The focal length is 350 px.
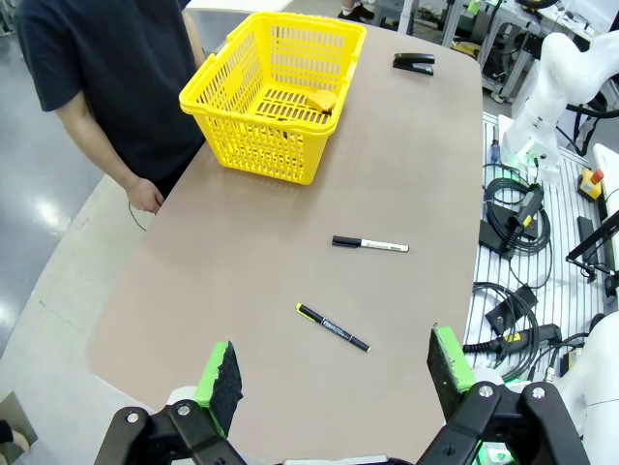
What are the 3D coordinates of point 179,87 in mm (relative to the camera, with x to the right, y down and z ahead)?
(-293, -337, 708)

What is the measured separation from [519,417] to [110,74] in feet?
2.50

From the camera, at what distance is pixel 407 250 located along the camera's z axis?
0.61 metres

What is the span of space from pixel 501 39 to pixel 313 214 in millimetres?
2652

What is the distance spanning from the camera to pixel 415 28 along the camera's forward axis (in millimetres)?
2630

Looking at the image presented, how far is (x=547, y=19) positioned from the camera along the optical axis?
1408 millimetres

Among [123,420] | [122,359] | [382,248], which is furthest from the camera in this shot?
[382,248]

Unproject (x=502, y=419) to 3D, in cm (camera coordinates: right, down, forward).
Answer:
(5.9, 5.5, 8.4)

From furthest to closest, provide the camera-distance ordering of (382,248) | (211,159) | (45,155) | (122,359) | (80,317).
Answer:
(45,155) > (80,317) > (211,159) > (382,248) > (122,359)

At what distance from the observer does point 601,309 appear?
70.5 cm

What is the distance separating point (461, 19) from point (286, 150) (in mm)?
2681

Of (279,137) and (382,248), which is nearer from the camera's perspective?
(279,137)

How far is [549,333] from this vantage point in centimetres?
64.5

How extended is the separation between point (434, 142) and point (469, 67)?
415mm

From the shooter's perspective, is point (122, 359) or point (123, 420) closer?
point (123, 420)

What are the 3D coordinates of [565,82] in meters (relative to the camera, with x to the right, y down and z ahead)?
(0.642, -0.384, 0.647)

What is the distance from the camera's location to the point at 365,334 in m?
0.54

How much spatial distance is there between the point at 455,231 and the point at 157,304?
55.7 centimetres

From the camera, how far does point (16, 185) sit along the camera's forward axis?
1.76m

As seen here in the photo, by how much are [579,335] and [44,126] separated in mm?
3205

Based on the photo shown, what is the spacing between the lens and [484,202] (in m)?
0.84

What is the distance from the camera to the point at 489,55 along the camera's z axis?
7.101ft

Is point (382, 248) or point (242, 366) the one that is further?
point (382, 248)
